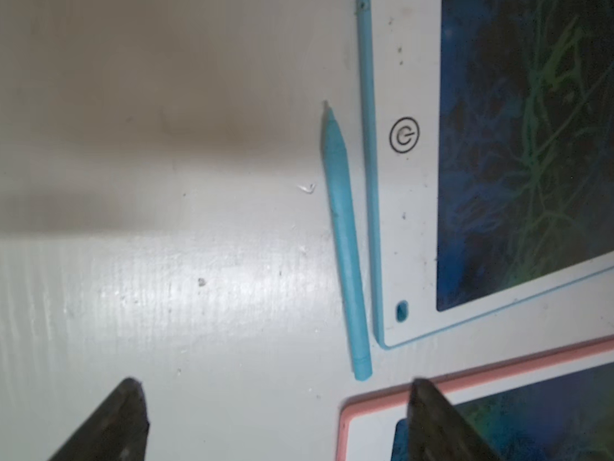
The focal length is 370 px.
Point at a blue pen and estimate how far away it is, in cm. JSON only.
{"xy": [336, 160], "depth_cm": 14.4}
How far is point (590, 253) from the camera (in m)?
0.201
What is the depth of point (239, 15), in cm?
12.1
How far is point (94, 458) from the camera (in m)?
0.070
